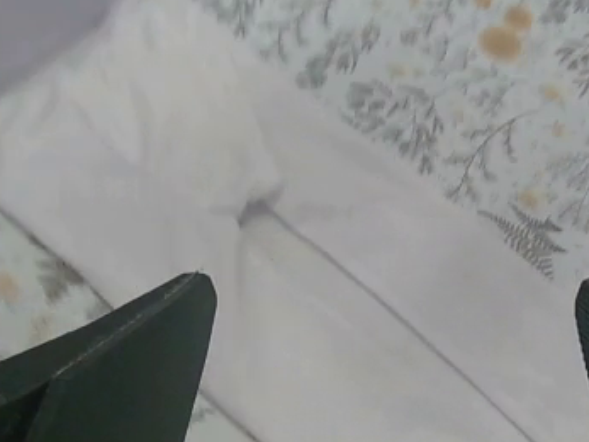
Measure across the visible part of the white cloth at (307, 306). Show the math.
Actual size ≈ 22.6 cm
Opposite edges: (224, 409), (415, 176)
Apparent size = √((415 - 224)² + (409 - 176)²) = 301 px
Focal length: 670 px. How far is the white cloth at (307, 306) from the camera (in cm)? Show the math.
Depth = focal length · actual size / apparent size = 670 · 22.6 / 301 = 50.3 cm
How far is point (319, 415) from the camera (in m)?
0.443
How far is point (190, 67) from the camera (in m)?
0.550
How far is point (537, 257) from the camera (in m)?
0.525
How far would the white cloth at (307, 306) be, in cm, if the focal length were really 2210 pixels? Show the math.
Depth = focal length · actual size / apparent size = 2210 · 22.6 / 301 = 165.9 cm
